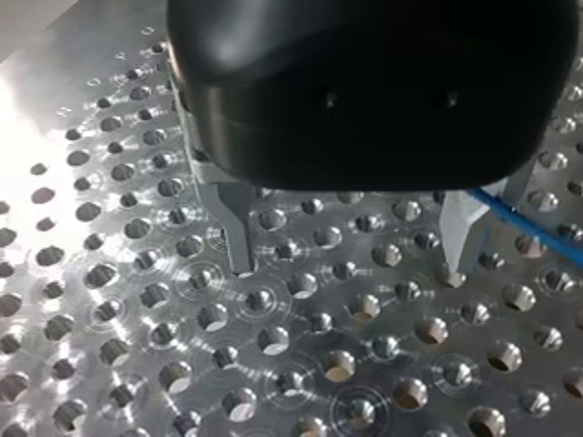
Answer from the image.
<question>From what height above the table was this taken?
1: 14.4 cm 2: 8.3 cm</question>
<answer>1: 14.4 cm</answer>
